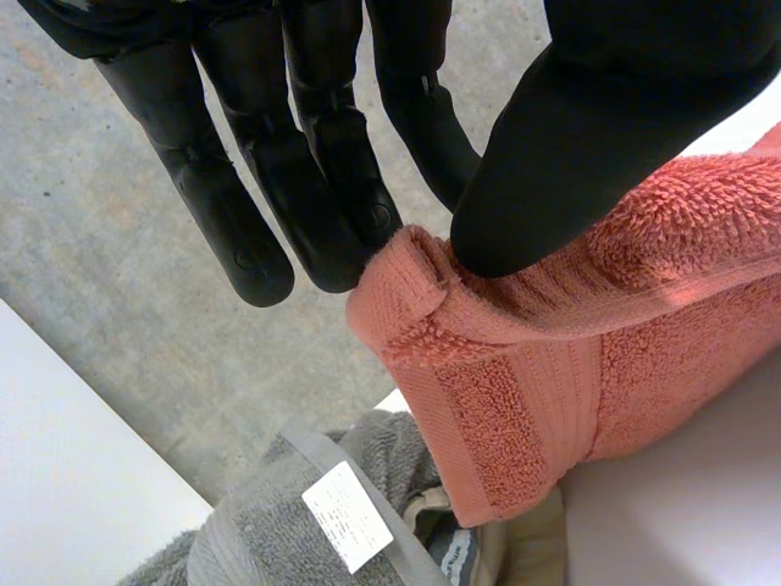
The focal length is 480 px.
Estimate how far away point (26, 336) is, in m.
0.56
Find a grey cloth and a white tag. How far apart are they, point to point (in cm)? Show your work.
Grey cloth: at (261, 537), depth ~ 24.1 cm
White tag: at (337, 499), depth ~ 24.0 cm
Offset in the image plane ~ 4.3 cm
Depth offset = 24.1 - 24.0 = 0.1 cm
Distance = sqrt(offset in the image plane**2 + depth offset**2) = sqrt(4.3**2 + 0.1**2) = 4.3 cm
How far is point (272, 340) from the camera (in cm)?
62.8
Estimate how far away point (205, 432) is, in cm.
63.2
